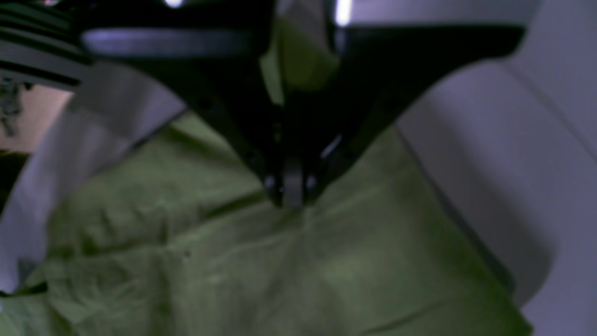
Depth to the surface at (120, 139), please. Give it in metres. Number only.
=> 0.185
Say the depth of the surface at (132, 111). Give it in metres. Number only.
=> 0.180
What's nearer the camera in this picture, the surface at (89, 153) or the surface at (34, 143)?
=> surface at (89, 153)
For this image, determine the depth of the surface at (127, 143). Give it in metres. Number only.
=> 0.184
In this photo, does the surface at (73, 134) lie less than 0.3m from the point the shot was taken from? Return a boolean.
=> true
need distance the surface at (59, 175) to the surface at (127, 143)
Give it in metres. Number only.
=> 0.074
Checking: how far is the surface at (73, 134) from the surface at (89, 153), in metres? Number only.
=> 0.022
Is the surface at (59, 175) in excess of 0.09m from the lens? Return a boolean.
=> true
